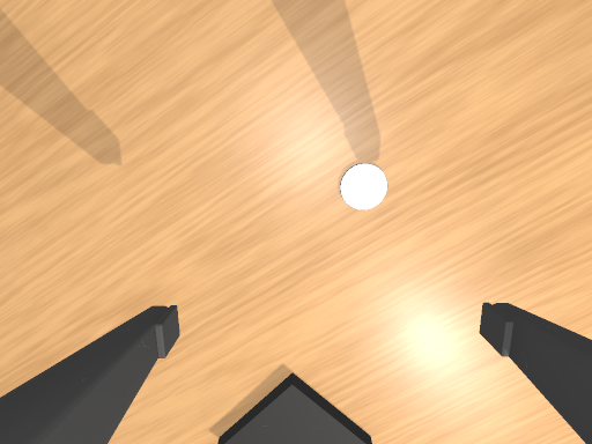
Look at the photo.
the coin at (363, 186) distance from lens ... 17 cm.
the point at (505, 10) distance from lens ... 15 cm.
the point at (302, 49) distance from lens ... 15 cm.
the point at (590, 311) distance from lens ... 19 cm.
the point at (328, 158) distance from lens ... 16 cm.
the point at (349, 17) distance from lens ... 15 cm.
